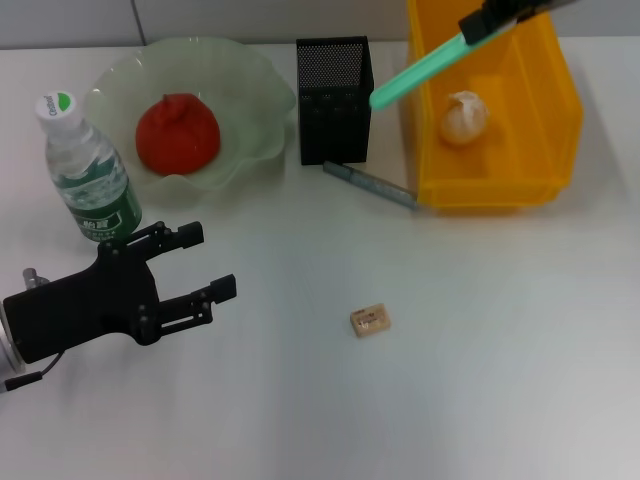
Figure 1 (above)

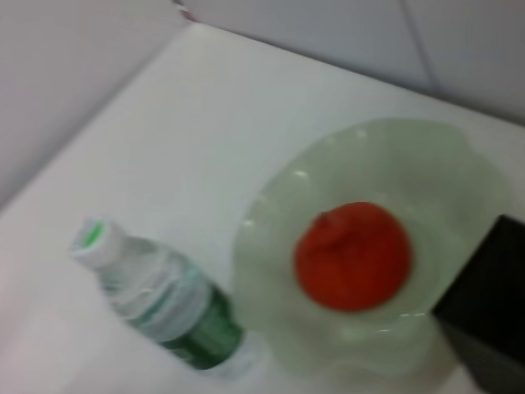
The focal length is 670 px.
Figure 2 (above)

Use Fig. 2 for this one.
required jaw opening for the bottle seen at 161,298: 6.0 cm
